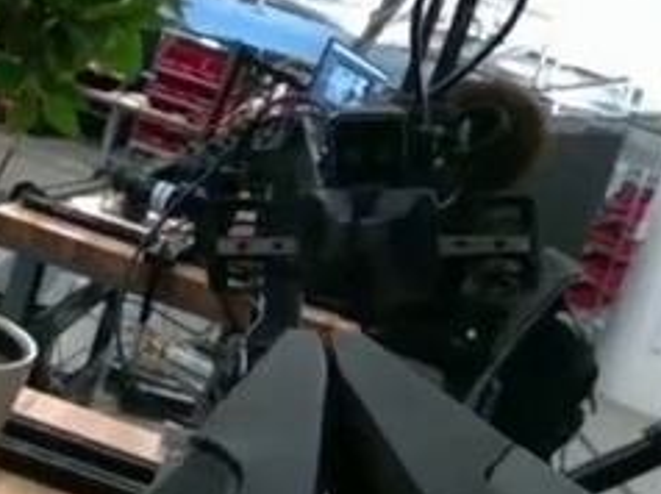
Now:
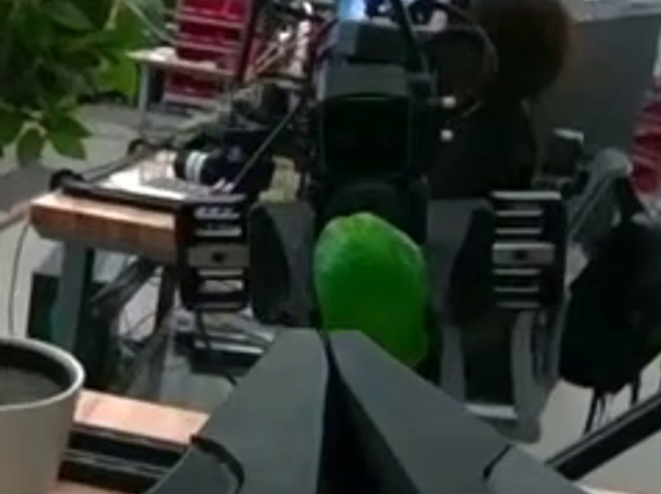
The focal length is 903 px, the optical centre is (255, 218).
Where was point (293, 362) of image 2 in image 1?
on the gripper
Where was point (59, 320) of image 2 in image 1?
out of view
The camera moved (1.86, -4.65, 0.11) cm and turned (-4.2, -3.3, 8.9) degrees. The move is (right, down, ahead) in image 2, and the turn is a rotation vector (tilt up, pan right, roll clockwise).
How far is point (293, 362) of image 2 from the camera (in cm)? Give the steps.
In image 1: it moves with the camera, so can't triangulate
Depth ≈ 9.3 cm
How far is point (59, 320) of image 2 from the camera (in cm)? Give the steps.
In image 1: out of view, so can't triangulate
Depth ≈ 208.3 cm
